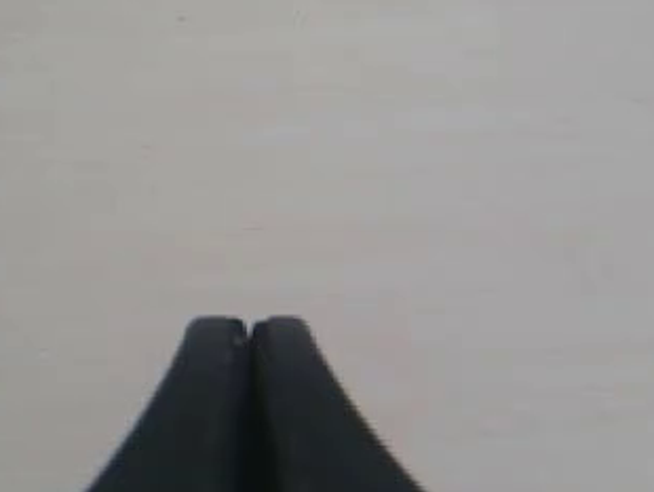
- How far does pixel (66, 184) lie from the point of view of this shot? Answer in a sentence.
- In this image, the depth of pixel (66, 184) is roughly 42.8 centimeters.
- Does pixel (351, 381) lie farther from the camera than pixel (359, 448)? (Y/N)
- Y
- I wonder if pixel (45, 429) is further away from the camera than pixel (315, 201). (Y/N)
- N
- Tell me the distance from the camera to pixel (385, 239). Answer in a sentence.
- The scene depth at pixel (385, 239) is 42.0 centimeters.
